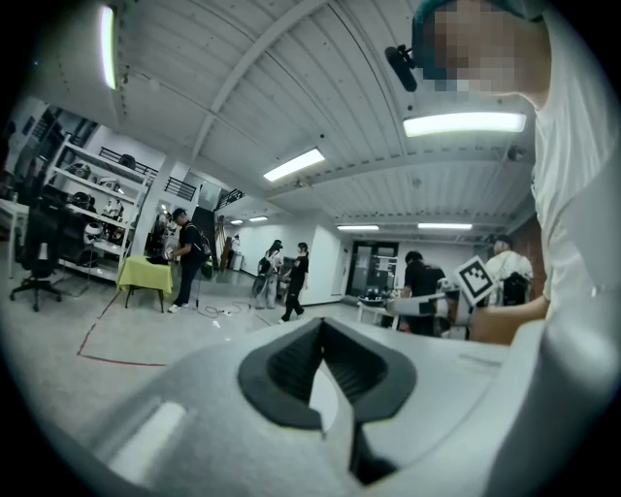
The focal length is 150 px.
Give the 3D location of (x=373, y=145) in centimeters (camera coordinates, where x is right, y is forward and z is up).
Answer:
(85.9, 184.4, 153.4)

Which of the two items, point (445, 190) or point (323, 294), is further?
point (323, 294)

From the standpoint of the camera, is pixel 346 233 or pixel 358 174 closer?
pixel 358 174

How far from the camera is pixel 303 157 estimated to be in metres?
1.870

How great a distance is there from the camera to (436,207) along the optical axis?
285.2 centimetres

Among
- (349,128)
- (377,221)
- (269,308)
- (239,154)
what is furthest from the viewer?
(377,221)

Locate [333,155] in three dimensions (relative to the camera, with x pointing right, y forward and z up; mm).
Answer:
(303, 2258, 1574)

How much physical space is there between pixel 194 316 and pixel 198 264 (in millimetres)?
867

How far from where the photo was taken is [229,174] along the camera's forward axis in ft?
10.410

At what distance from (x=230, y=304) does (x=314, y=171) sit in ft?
11.122

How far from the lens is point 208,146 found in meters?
2.265

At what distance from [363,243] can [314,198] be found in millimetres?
3180

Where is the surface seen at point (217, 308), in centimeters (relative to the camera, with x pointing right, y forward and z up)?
(-192.6, 244.5, -120.1)

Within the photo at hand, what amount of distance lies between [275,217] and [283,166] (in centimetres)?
351.8

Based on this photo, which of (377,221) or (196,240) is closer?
(196,240)

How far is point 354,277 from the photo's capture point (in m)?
5.961

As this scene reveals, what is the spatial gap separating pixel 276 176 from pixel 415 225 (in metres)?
4.372

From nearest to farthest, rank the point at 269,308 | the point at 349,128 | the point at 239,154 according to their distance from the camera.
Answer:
the point at 349,128, the point at 239,154, the point at 269,308

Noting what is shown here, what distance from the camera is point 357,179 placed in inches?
108.05

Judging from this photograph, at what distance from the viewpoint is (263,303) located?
3.202m

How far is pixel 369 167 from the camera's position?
219.0cm

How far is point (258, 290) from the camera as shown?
3.170 m

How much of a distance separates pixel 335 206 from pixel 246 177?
8.372ft
